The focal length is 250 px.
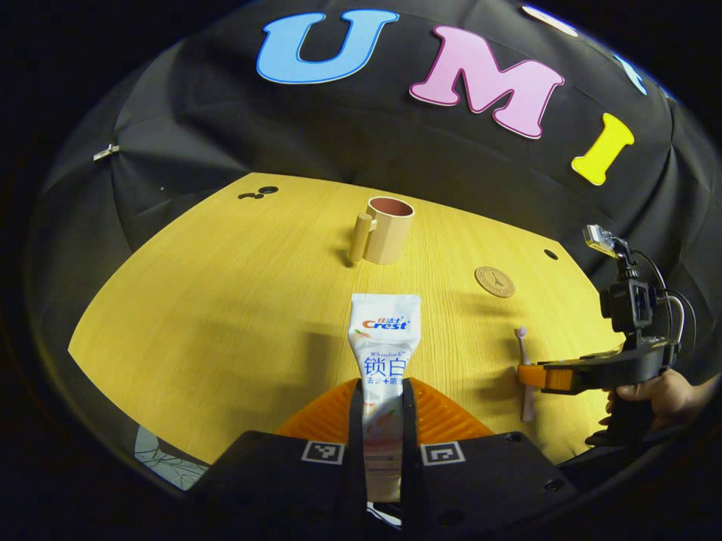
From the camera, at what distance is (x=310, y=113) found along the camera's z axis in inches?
18.49

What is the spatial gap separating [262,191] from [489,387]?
664 millimetres

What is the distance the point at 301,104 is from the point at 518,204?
0.663 meters

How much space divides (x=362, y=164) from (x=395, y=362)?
1.958 ft

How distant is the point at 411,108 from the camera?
0.425 m

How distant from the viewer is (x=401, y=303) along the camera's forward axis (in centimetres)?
15.5

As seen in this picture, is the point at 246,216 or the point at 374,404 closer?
the point at 374,404

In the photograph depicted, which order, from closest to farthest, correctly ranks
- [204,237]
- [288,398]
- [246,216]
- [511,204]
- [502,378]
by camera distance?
[288,398], [502,378], [204,237], [246,216], [511,204]

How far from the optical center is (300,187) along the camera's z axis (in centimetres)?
59.7

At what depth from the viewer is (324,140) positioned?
1.766 ft

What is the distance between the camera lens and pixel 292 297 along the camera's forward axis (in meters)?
0.315

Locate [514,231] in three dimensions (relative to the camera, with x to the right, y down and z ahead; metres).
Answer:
(0.466, -0.140, 0.625)

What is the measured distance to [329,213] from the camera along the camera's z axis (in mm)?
512

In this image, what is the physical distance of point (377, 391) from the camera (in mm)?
120

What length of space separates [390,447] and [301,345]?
0.618 feet

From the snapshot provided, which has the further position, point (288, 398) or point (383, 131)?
point (383, 131)

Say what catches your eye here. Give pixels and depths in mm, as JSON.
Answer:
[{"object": "round cork coaster", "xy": [494, 281], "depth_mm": 418}, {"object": "white toothpaste tube", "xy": [384, 338], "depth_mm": 140}, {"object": "yellow wooden desktop", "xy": [222, 300], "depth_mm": 288}, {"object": "beige cup", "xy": [387, 229], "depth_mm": 341}]

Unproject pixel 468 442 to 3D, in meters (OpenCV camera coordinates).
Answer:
(0.038, 0.074, 0.061)
